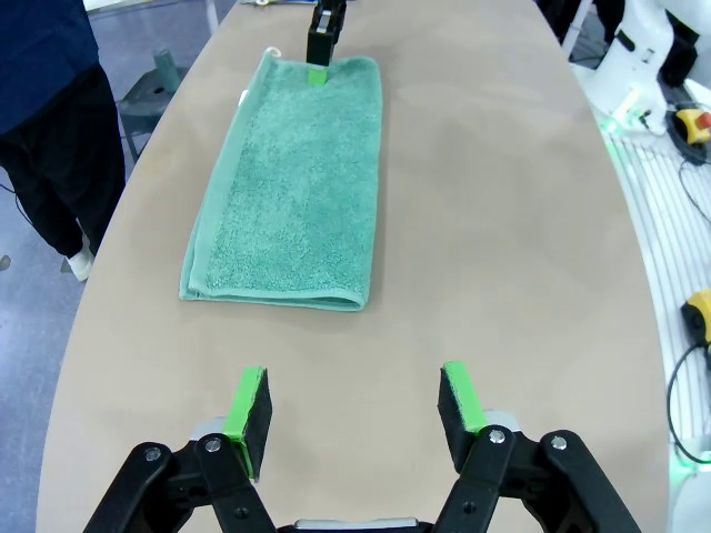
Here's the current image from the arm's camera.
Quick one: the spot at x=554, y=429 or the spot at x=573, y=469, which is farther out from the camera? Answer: The spot at x=554, y=429
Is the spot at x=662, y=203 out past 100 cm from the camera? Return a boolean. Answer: False
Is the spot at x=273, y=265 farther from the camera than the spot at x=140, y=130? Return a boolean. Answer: False
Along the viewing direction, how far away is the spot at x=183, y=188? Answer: Approximately 40.4 cm
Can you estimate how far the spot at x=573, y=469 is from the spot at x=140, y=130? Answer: Approximately 145.7 cm
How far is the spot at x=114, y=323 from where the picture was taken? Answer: Approximately 33.3 cm
